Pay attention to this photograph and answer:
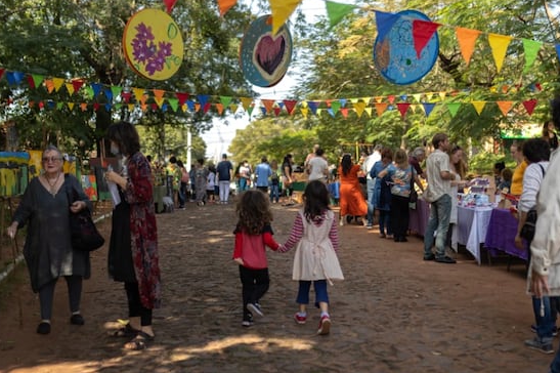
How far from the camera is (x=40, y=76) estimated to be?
46.3 feet

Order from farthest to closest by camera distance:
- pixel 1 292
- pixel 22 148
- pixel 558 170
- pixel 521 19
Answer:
pixel 22 148 → pixel 521 19 → pixel 1 292 → pixel 558 170

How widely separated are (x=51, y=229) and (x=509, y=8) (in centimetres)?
977

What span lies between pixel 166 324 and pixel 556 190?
12.1ft

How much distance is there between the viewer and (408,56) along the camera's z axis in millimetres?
8153

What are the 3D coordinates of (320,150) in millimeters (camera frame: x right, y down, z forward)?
(938, -844, 13928)

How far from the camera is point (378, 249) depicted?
434 inches

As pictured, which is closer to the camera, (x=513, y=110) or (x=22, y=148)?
(x=513, y=110)

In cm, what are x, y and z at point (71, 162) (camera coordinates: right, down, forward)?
(-537, -62, 1505)

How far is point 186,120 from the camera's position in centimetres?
3019

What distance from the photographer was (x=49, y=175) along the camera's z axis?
5.48 meters

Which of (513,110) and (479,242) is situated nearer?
(479,242)

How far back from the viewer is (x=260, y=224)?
18.6 ft

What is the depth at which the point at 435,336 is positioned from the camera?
17.8 feet

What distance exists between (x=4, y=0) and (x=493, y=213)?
595 inches

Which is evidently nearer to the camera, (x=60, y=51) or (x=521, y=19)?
(x=521, y=19)

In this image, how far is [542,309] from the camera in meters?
4.76

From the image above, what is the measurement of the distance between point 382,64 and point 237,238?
382 centimetres

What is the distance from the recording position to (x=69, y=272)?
5500 mm

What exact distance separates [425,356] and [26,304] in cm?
439

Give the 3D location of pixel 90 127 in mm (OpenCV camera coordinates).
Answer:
(-7804, -2424, 24117)

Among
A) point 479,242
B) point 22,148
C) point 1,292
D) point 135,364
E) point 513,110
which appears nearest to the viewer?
point 135,364

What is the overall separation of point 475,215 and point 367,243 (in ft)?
9.65
